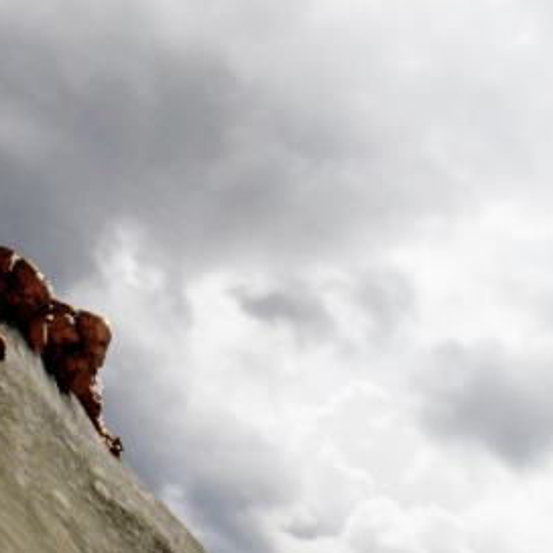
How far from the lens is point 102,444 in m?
53.4

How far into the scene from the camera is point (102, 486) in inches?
1427

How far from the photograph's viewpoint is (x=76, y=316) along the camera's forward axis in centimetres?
5786

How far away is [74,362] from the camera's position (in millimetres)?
55616

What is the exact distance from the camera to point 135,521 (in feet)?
118

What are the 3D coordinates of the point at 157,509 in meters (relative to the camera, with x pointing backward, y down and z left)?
(-51.18, 17.58, 9.63)

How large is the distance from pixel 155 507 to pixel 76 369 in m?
13.2

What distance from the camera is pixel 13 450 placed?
29562mm

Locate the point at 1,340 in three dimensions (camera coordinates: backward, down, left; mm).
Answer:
(-36343, 3653, 16181)

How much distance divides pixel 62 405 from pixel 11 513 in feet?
87.8

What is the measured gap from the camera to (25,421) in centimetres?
3331

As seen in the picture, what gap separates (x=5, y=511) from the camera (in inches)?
873

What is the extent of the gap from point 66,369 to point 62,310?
216 inches

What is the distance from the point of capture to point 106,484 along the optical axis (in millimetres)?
37223

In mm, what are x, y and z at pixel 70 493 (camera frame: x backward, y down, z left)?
(-31759, 10396, 10302)
